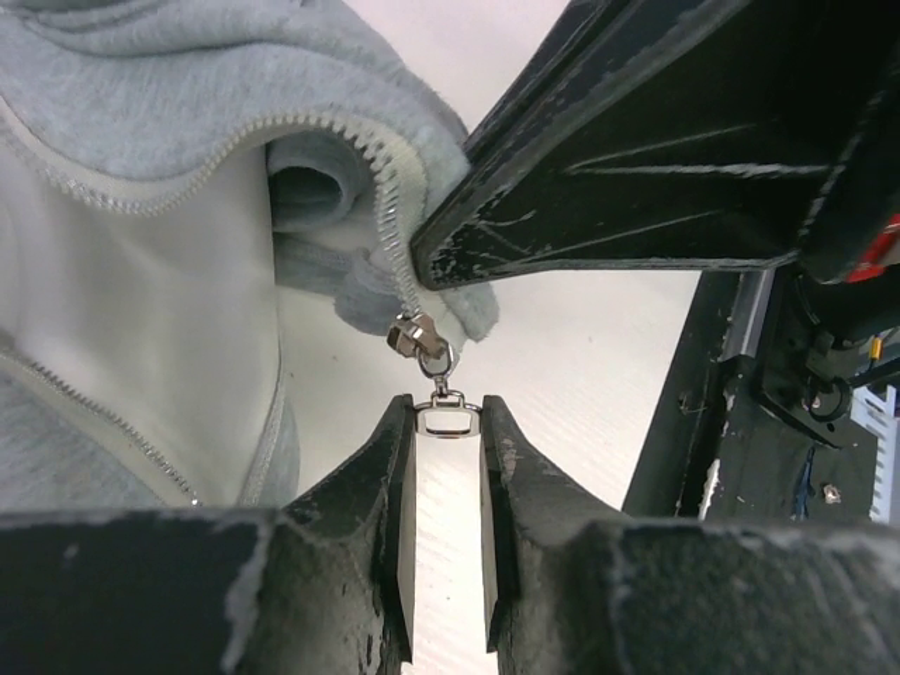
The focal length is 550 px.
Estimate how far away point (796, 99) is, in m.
0.10
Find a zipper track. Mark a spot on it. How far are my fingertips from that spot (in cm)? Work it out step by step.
Where the fingertips would meet: pixel (449, 407), depth ~ 14.9 cm
Zipper track: pixel (51, 380), depth ~ 19.4 cm
Ahead = object depth - fingertip depth = 19.4 - 14.9 = 4.5 cm
Right of the fingertips ~ -14.3 cm
Down from the fingertips ~ -0.3 cm
Total distance = sqrt(ahead**2 + right**2 + down**2) = sqrt(4.5**2 + (-14.3)**2 + (-0.3)**2) = 15.0 cm
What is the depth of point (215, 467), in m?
0.22
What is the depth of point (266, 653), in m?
0.03
